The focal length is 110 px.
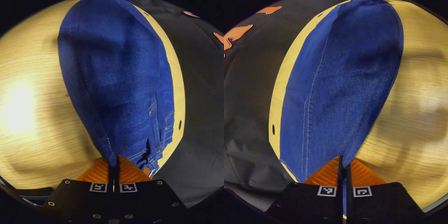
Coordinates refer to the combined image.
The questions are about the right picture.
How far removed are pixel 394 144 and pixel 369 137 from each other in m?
0.033

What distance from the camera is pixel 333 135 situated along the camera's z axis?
0.156 meters

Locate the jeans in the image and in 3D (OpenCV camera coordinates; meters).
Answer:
[341,80], at (0.007, -0.054, 0.150)

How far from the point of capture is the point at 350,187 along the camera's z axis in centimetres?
6.4

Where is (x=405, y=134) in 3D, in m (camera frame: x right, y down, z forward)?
(0.072, 0.026, 0.089)

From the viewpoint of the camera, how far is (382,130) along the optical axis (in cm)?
10.9

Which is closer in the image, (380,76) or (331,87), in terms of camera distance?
(380,76)

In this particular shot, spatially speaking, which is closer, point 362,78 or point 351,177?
point 351,177

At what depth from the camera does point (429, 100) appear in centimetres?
7.1

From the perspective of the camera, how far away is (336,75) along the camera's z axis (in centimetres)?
15.9

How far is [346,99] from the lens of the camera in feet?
0.467

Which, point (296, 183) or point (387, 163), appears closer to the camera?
point (296, 183)

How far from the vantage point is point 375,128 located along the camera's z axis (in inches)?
4.53

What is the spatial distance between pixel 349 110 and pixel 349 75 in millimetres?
57

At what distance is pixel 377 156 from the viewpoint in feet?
0.359

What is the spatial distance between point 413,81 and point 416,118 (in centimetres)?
4.5

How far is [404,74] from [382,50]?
4.8cm

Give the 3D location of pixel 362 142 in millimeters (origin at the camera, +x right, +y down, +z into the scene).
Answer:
(34, 44, 125)
